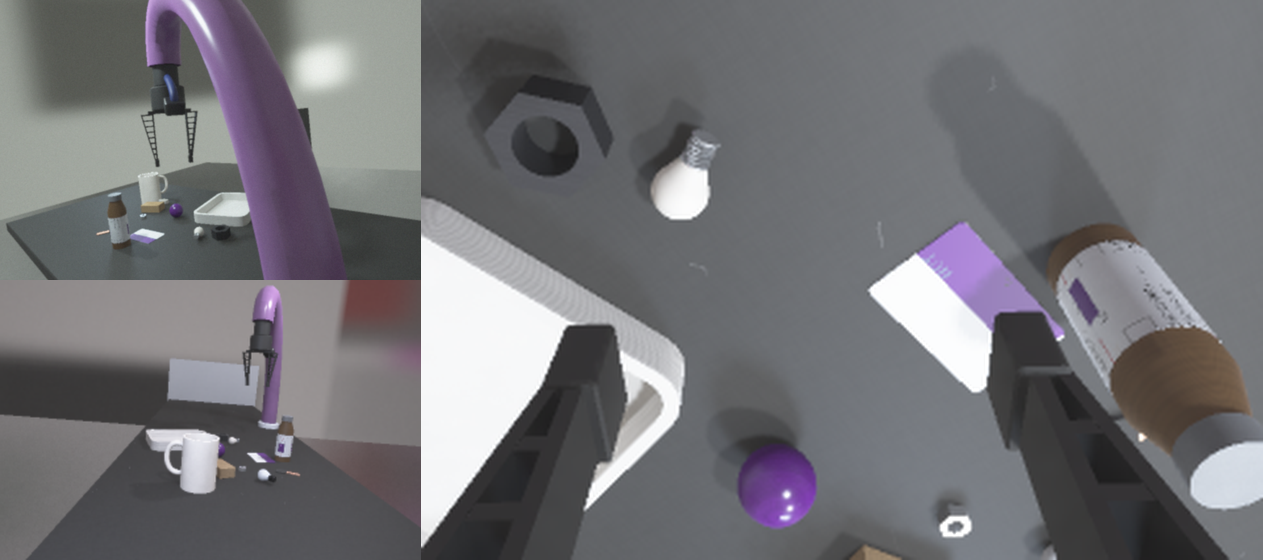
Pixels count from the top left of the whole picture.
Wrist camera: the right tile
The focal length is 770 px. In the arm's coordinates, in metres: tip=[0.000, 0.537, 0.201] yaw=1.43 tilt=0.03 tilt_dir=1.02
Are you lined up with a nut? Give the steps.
Nut: pixel (540, 161)
Where the gripper would land: (781, 33)
Error right in the image ≈ -0.096 m
Error up in the image ≈ -0.044 m
Image right, in the arm's axes = (cos(yaw), sin(yaw)) = (cos(1.43), sin(1.43)) = (0.140, 0.990)
Image up, in the arm's axes = (-sin(yaw), cos(yaw)) = (-0.990, 0.140)
Move = error right * image right + error up * image up = -0.096 * (0.140, 0.990) + (-0.044) * (-0.990, 0.140) = (0.030, -0.101) m
Target = tip + move = (0.000, 0.537) + (0.030, -0.101) = (0.030, 0.436) m
Length of the move = sqrt(0.030^2 + (-0.101)^2) = 0.105 m
Lined up (within 0.02 m)? 0.105 >= 0.02, so no
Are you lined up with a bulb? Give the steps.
Bulb: pixel (686, 179)
Where the gripper would land: (781, 33)
Error right in the image ≈ -0.039 m
Error up in the image ≈ -0.050 m
Image right, in the arm's axes = (cos(yaw), sin(yaw)) = (cos(1.43), sin(1.43)) = (0.140, 0.990)
Image up, in the arm's axes = (-sin(yaw), cos(yaw)) = (-0.990, 0.140)
Move = error right * image right + error up * image up = -0.039 * (0.140, 0.990) + (-0.050) * (-0.990, 0.140) = (0.044, -0.046) m
Target = tip + move = (0.000, 0.537) + (0.044, -0.046) = (0.044, 0.491) m
Length of the move = sqrt(0.044^2 + (-0.046)^2) = 0.064 m
Lined up (within 0.02 m)? 0.064 >= 0.02, so no
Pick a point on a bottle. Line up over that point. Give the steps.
Bottle: pixel (1164, 365)
Where the gripper would land: (781, 33)
Error right in the image ≈ 0.126 m
Error up in the image ≈ -0.094 m
Image right, in the arm's axes = (cos(yaw), sin(yaw)) = (cos(1.43), sin(1.43)) = (0.140, 0.990)
Image up, in the arm's axes = (-sin(yaw), cos(yaw)) = (-0.990, 0.140)
Move = error right * image right + error up * image up = 0.126 * (0.140, 0.990) + (-0.094) * (-0.990, 0.140) = (0.111, 0.112) m
Target = tip + move = (0.000, 0.537) + (0.111, 0.112) = (0.111, 0.649) m
Length of the move = sqrt(0.111^2 + 0.112^2) = 0.158 m
Lined up already (within 0.02 m)? 0.158 >= 0.02, so no
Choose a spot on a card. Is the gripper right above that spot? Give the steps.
Card: pixel (957, 300)
Where the gripper would land: (781, 33)
Error right in the image ≈ 0.077 m
Error up in the image ≈ -0.127 m
Image right, in the arm's axes = (cos(yaw), sin(yaw)) = (cos(1.43), sin(1.43)) = (0.140, 0.990)
Image up, in the arm's axes = (-sin(yaw), cos(yaw)) = (-0.990, 0.140)
Move = error right * image right + error up * image up = 0.077 * (0.140, 0.990) + (-0.127) * (-0.990, 0.140) = (0.137, 0.058) m
Target = tip + move = (0.000, 0.537) + (0.137, 0.058) = (0.137, 0.595) m
Length of the move = sqrt(0.137^2 + 0.058^2) = 0.149 m
Lined up (within 0.02 m)? 0.149 >= 0.02, so no
